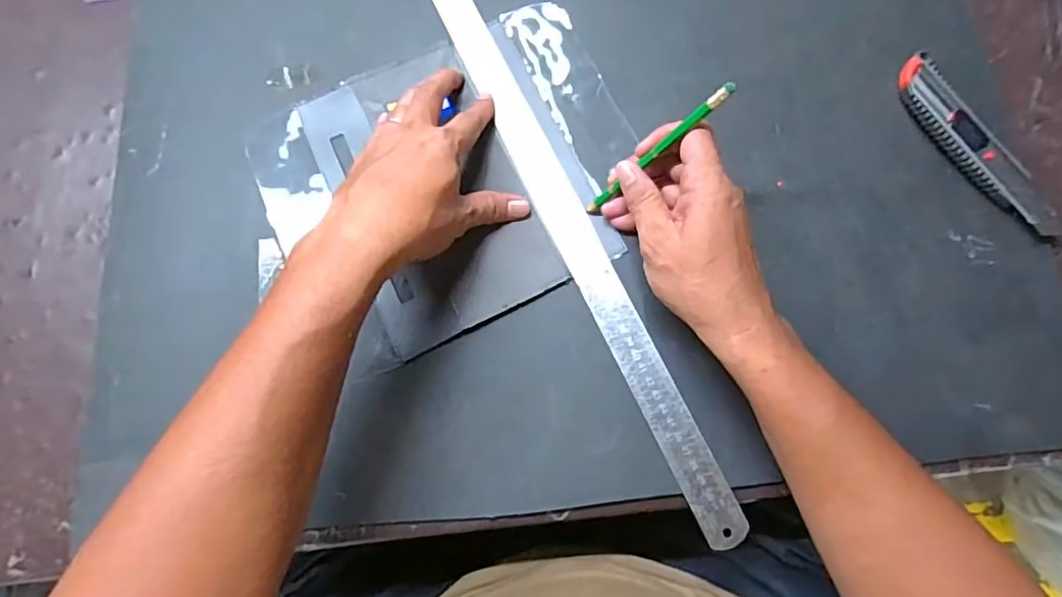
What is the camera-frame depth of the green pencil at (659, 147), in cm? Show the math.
Edges: (588, 213), (734, 82)
True size across the view ≈ 12.8 cm
Size in the image = √((734 - 588)² + (213 - 82)²) = 196 px
Focal length ≈ 580 px
Distance from the camera = focal length · true size / size in the image = 580 · 12.8 / 196 = 37.9 cm
